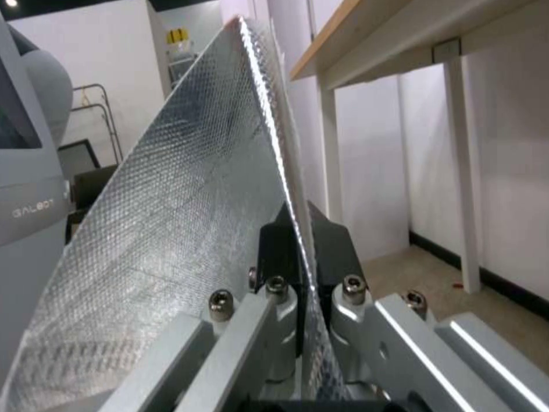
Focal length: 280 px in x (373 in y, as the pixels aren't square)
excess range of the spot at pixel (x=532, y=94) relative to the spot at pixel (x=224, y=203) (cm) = 62.8
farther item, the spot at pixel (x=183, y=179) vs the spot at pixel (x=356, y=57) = spot at pixel (x=356, y=57)
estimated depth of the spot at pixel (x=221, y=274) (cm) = 17.1
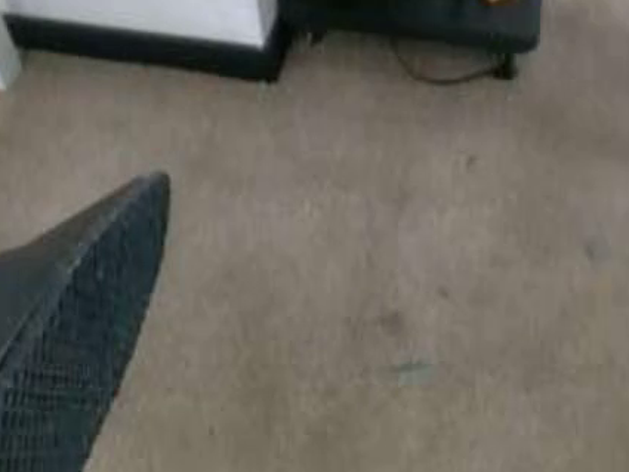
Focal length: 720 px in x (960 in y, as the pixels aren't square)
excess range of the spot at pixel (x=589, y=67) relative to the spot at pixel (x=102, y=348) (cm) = 99.6
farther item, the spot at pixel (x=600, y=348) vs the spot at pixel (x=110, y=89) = spot at pixel (x=110, y=89)
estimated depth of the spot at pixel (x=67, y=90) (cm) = 117.2
